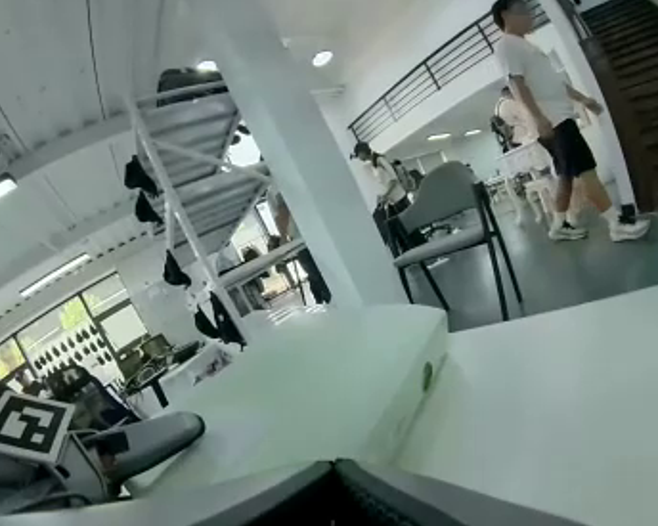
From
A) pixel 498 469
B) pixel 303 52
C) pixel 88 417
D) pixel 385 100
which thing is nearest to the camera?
pixel 498 469

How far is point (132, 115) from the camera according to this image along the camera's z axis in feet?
3.659

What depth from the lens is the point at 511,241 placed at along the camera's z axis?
2.456 m

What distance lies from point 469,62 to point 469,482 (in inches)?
284.76

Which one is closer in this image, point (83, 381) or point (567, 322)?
point (567, 322)

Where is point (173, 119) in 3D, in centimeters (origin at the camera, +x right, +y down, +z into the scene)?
(-77.9, -75.0, 134.6)

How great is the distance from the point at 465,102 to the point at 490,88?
1.972 ft

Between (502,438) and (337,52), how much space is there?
27.218 ft

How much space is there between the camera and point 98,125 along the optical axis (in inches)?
83.84

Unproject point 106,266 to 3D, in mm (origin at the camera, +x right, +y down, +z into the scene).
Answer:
(-3584, -69, 4065)

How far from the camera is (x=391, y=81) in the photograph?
22.109 feet

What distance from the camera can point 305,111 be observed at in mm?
1220

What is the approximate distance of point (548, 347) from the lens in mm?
248

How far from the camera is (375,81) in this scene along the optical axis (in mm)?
7043

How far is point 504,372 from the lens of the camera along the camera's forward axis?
249 millimetres

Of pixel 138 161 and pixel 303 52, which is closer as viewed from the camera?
pixel 138 161

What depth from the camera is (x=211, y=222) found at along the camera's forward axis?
6.350 ft

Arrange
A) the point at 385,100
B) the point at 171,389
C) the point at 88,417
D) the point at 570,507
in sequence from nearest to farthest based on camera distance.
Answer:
the point at 570,507 → the point at 88,417 → the point at 171,389 → the point at 385,100

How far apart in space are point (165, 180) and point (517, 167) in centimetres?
278.7

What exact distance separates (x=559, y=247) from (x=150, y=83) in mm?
3484

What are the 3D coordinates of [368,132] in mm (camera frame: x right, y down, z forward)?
(1063, -3651, 7940)

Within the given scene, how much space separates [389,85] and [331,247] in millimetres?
7300

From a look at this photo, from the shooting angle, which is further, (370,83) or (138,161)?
(370,83)
